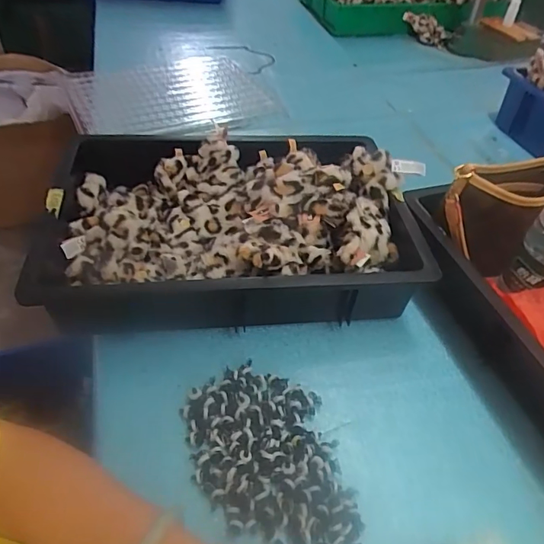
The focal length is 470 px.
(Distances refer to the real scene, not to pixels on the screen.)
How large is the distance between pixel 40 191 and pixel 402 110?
47.73 inches

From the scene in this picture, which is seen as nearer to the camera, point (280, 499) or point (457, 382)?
point (280, 499)

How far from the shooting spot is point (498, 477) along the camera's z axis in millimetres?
451

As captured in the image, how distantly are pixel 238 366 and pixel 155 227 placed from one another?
21.4 centimetres

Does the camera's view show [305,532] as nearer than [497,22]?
Yes

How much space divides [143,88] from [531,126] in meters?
0.727

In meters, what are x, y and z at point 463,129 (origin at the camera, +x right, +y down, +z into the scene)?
(0.395, -0.293, 0.957)

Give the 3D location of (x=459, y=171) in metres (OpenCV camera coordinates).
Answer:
(0.215, -0.115, 0.532)

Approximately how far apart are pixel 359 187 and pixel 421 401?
280 mm

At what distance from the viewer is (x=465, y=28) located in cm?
119.6

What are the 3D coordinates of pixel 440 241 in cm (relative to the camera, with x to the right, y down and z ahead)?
(20.0, -3.6, 55.1)

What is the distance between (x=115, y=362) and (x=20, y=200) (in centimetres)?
136.2

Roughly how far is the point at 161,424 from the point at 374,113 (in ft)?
2.430

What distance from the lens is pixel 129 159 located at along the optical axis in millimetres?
645

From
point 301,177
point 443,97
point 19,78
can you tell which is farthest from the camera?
point 19,78

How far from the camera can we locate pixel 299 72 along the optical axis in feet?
3.247

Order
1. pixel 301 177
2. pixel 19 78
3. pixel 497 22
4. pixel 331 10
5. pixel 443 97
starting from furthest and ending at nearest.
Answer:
1. pixel 19 78
2. pixel 497 22
3. pixel 331 10
4. pixel 443 97
5. pixel 301 177

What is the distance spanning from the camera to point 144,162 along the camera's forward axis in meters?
0.646

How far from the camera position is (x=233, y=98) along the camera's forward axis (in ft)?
2.854

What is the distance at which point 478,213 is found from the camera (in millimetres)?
574

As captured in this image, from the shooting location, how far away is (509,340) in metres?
0.519

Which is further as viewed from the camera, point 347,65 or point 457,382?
point 347,65

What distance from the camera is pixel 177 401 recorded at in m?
0.474
